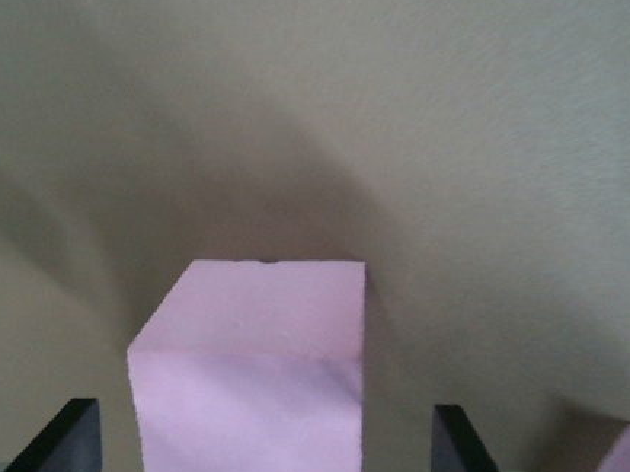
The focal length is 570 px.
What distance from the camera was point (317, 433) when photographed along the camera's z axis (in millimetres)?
149

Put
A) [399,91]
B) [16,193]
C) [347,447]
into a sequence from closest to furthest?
[347,447] → [399,91] → [16,193]

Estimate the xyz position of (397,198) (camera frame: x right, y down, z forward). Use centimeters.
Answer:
(2.7, -1.2, 18.5)

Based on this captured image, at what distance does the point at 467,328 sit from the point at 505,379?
2.5 centimetres

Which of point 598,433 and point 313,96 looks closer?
point 313,96

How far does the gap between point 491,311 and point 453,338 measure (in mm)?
17

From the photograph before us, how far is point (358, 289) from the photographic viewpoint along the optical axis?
0.177m

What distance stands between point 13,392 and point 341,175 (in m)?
0.164

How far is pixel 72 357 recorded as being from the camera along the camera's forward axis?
22.1cm

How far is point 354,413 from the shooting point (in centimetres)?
14.7

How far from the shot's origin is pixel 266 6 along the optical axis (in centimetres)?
16.6

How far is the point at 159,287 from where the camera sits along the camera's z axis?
0.205 m

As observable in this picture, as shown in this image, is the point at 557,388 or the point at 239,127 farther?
the point at 557,388

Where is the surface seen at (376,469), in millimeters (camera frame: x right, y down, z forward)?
(24, 92, 226)

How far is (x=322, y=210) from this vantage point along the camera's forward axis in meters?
0.189

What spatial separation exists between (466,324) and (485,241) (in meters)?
0.032

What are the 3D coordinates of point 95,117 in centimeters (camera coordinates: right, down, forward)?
(-7.3, -3.9, 18.3)

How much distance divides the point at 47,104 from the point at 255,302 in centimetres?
9.6

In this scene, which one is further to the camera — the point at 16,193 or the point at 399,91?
the point at 16,193

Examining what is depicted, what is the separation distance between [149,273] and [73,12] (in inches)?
3.56

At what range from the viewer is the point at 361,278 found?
0.184 m

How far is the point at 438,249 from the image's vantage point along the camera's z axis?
0.190m

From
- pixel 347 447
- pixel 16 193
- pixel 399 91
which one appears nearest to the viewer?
pixel 347 447
